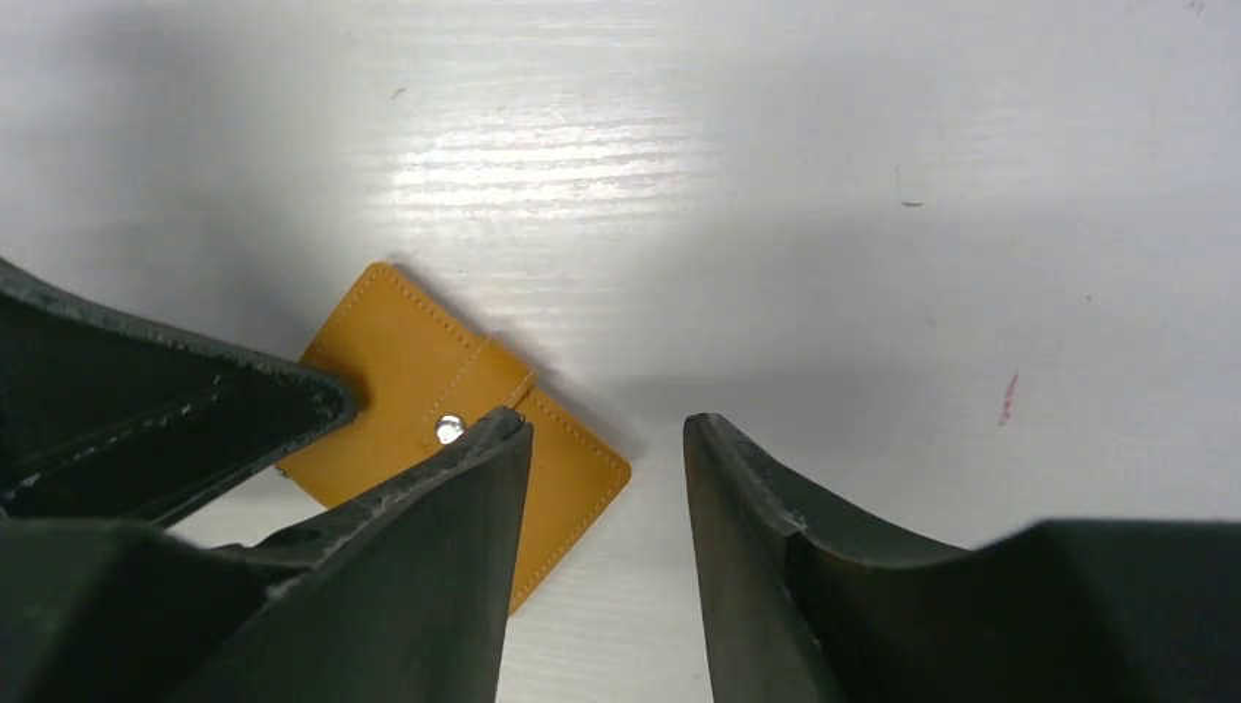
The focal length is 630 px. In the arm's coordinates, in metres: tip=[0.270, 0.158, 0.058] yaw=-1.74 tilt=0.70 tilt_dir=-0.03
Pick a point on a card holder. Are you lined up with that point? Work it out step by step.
Card holder: at (432, 372)
Spot straight below the gripper: (627, 375)
Offset right in the image ≈ -0.059 m
Offset up in the image ≈ 0.002 m
Image right, in the arm's axes = (cos(yaw), sin(yaw)) = (cos(-1.74), sin(-1.74)) = (-0.168, -0.986)
Image up, in the arm's axes = (-sin(yaw), cos(yaw)) = (0.986, -0.168)
Move = offset right × image right + offset up × image up = -0.059 × (-0.168, -0.986) + 0.002 × (0.986, -0.168) = (0.012, 0.058) m
Goal = tip + move = (0.270, 0.158) + (0.012, 0.058) = (0.282, 0.216) m
Length of the move = √(0.012² + 0.058²) = 0.059 m
Lined up (within 0.02 m)? 0.059 ≥ 0.02, so no
